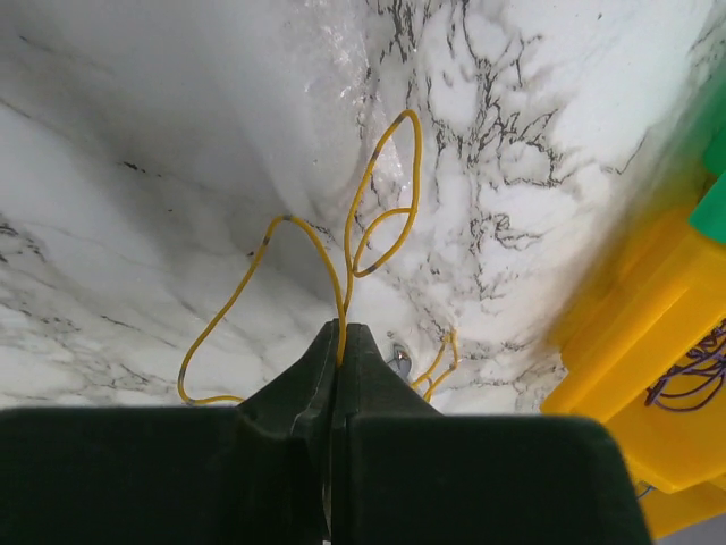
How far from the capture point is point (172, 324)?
14.2 centimetres

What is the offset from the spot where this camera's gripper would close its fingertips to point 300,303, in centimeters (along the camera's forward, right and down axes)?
(0.5, -1.6, -1.0)

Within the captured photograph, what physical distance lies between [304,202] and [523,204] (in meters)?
0.08

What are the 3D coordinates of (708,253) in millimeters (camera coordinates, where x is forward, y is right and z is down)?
(146, 114, -8)

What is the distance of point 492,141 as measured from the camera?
0.13 meters

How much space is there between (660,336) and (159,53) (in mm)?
190

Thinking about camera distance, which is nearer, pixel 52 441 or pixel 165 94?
pixel 52 441

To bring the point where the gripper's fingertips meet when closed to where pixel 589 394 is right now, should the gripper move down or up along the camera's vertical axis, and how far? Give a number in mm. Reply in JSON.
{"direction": "down", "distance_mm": 35}

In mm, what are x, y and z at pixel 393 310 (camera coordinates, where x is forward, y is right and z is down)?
(173, 10, 13)

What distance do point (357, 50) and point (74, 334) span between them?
0.375 ft

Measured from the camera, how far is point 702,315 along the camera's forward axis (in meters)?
0.16

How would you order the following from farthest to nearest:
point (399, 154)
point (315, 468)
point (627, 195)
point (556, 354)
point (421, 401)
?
point (556, 354) → point (627, 195) → point (399, 154) → point (421, 401) → point (315, 468)

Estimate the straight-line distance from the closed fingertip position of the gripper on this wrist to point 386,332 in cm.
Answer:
3.5

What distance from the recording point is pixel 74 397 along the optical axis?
0.494ft

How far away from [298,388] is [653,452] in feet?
0.67

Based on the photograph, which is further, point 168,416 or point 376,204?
point 376,204

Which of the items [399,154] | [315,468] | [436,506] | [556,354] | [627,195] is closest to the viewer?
[436,506]

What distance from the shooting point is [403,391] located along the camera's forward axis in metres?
0.09

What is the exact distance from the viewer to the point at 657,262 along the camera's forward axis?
0.18 metres

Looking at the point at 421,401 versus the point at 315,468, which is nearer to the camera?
the point at 315,468

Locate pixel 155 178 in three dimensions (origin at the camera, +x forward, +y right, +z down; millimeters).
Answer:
(107, -51, -24)

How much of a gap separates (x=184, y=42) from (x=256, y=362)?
113mm

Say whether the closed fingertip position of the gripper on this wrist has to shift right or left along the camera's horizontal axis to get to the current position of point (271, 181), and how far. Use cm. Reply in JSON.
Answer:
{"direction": "left", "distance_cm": 1.9}

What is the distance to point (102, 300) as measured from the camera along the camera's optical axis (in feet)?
0.42

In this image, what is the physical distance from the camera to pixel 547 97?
12.7cm

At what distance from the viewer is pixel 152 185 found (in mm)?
108

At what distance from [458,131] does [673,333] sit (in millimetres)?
119
